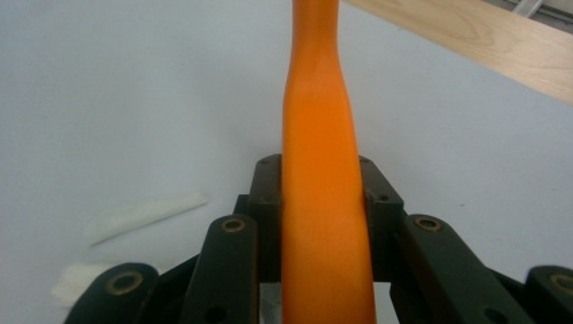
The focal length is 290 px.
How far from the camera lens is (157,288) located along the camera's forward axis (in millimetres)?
58

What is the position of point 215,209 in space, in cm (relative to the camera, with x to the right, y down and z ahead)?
(-3.6, 2.5, 15.0)

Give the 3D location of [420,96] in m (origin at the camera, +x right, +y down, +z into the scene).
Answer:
(0.083, -0.040, 0.180)

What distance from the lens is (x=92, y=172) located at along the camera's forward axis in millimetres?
161

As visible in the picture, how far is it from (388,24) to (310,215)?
0.604ft

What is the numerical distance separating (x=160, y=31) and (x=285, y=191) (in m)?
0.186

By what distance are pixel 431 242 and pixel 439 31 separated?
22.1 centimetres

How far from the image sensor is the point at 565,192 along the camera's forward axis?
0.151m

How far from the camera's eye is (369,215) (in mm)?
77

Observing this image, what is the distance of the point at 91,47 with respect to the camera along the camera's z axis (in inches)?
8.02

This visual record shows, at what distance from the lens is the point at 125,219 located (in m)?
0.149

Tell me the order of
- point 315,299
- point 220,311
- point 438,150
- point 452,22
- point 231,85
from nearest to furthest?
point 220,311 < point 315,299 < point 438,150 < point 231,85 < point 452,22

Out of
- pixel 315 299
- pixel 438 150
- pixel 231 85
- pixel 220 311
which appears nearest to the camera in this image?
pixel 220 311

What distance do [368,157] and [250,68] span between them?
0.096 meters

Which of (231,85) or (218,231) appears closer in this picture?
(218,231)

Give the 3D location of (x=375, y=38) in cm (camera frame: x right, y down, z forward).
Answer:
(6.2, -8.6, 20.3)

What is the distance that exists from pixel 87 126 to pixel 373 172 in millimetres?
170

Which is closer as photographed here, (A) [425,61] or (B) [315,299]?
(B) [315,299]

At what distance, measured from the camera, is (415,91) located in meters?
0.182

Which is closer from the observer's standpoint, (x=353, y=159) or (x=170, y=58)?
(x=353, y=159)

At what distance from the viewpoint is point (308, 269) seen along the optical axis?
0.072 m

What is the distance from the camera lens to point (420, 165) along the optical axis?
6.27 inches
